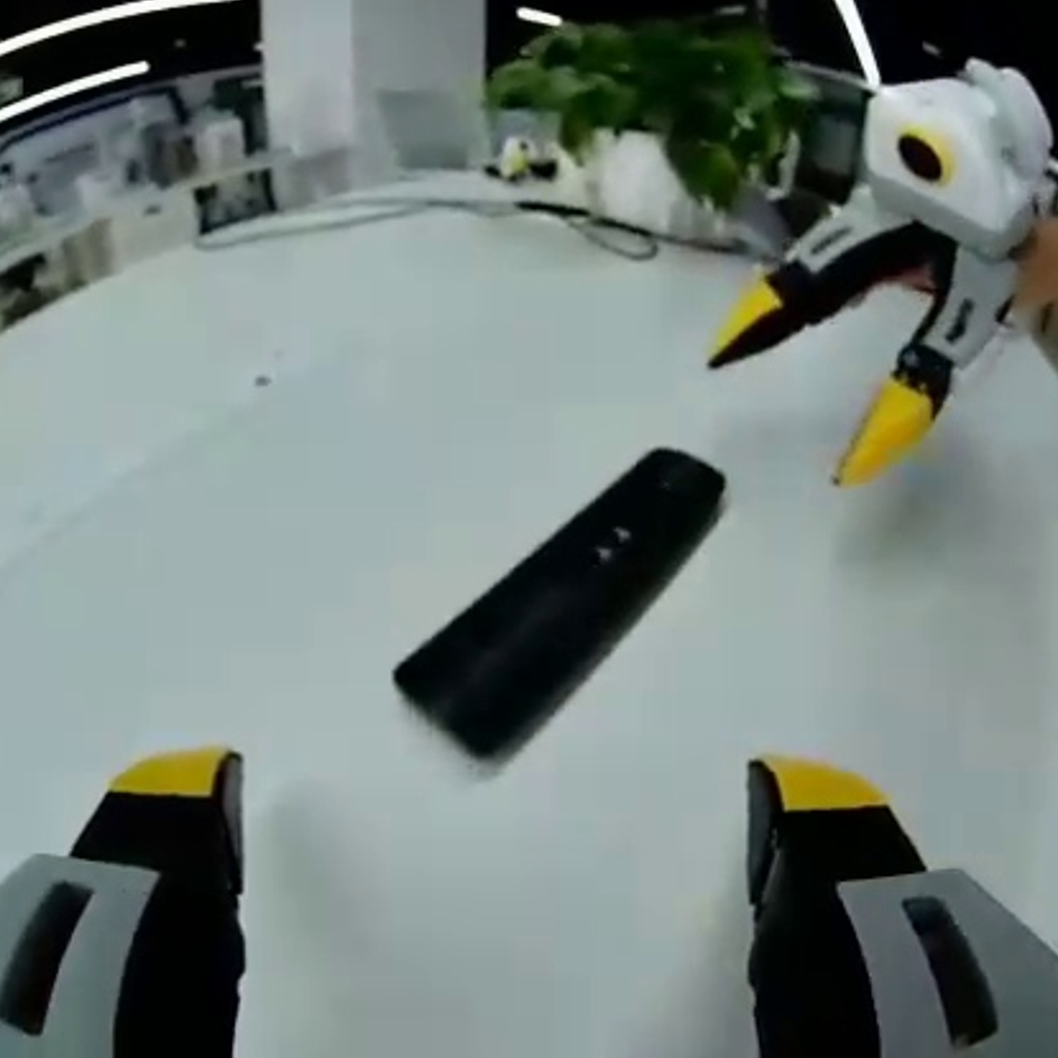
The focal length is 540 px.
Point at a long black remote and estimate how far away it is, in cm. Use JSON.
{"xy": [504, 663], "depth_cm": 15.0}
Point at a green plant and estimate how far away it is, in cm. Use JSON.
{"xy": [704, 85], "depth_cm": 42.0}
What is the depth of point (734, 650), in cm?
16.2
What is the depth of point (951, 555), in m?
0.19
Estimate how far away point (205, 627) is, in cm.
16.8
